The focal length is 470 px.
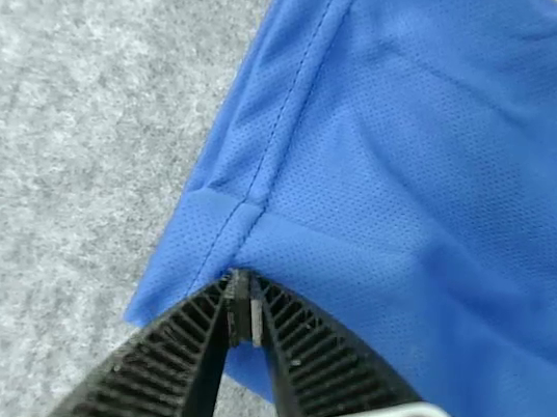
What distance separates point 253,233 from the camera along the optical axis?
13.2 centimetres

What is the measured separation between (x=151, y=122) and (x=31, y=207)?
44 mm

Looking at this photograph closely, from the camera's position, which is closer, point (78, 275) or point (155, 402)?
point (155, 402)

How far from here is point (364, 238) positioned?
13.4 cm

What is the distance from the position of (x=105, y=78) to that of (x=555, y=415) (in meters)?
0.166

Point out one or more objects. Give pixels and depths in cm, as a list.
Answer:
- shirt (405, 172): 13.7 cm

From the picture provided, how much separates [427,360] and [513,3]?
0.099 metres

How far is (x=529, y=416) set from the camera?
14.1cm

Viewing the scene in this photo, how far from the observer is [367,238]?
134 millimetres

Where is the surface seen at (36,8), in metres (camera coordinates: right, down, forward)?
(-0.071, -0.058, 0.137)

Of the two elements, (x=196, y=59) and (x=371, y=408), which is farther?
(x=196, y=59)

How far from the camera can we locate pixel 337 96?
0.444ft

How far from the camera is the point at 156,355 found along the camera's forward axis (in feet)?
0.305

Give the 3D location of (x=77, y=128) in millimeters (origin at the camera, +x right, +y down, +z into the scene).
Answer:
(-60, -24, 139)

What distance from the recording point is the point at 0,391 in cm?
14.2

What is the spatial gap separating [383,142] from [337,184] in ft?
0.059

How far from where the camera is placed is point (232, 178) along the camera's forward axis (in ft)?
0.433
